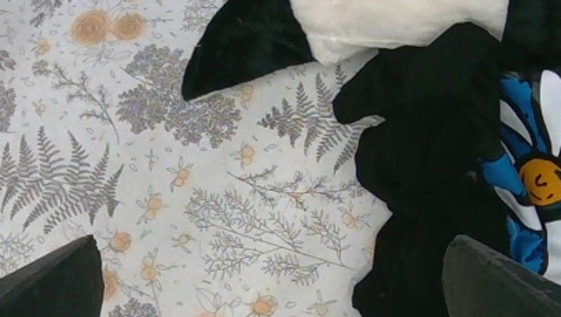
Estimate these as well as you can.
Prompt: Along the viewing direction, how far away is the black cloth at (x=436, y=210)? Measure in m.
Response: ~0.439 m

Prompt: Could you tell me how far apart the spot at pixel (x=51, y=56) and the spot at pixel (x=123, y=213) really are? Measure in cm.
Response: ~18.4 cm

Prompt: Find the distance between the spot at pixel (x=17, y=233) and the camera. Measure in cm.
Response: ~53.8 cm

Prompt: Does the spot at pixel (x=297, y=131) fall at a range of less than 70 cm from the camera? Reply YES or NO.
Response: YES

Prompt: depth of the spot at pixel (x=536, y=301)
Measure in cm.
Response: ~9.8 cm

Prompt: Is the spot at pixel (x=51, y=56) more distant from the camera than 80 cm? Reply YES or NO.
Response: NO

